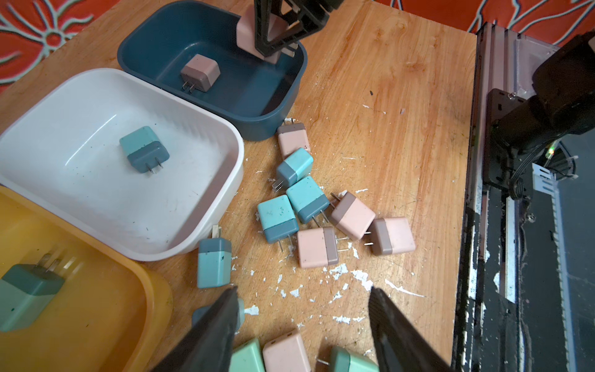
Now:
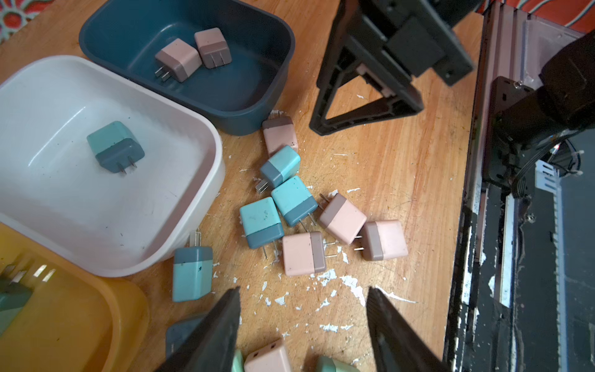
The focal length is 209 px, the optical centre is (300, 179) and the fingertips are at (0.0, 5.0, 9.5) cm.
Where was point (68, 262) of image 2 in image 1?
[108, 248]
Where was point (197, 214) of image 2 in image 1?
[219, 209]
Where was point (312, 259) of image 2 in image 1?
[325, 252]
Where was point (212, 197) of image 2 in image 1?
[232, 195]
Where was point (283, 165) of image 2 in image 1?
[298, 165]
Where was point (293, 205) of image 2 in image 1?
[307, 203]
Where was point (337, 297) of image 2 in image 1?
[348, 290]
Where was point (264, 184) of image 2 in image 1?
[279, 183]
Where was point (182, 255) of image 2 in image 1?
[206, 245]
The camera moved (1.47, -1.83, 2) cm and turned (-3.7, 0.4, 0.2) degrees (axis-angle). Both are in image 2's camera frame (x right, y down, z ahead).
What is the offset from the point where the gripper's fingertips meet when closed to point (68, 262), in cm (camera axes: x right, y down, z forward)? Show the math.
In image 1: (108, 248)
Lens distortion: small
Corrected for the turn = (108, 248) rotated by (3.7, -0.4, -0.2) degrees = (109, 234)
Disparity in x = 109 − 68 = 41 px
Pixels from centre = 109 − 300 = -191 px
Depth = (focal length × move right − pixels from centre × move ahead) ÷ disparity = (209 × 1.47 − (-191) × 2) ÷ 41 = (307.23 − (-382)) ÷ 41 = 689.23 ÷ 41 = 16.8 cm
Right of the camera ≈ -18.8 cm
Down from the camera ≈ 6.3 cm
From the fingertips = (right, down, depth) − fingertips = (-18.8, 6.3, 16.8) − (0.0, 5.0, 9.5) = (-18.8, 1.3, 7.3) cm
Would closing now pinch that exact spot? no
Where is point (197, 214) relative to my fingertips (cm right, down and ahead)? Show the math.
In image 1: (219, 209)
Lens distortion: small
Corrected for the turn = (219, 209) rotated by (3.7, -0.4, -0.2) degrees = (218, 196)
Disparity in x = 218 − 197 = 21 px
Pixels from centre = 218 − 300 = -82 px
Depth = (focal length × move right − pixels from centre × move ahead) ÷ disparity = (209 × 1.47 − (-82) × 2) ÷ 21 = (307.23 − (-164)) ÷ 21 = 471.23 ÷ 21 = 22.4 cm
Right of the camera ≈ -11.1 cm
Down from the camera ≈ 3.5 cm
From the fingertips = (right, down, depth) − fingertips = (-11.1, 3.5, 22.4) − (0.0, 5.0, 9.5) = (-11.1, -1.5, 12.9) cm
Would closing now pinch that exact spot? no
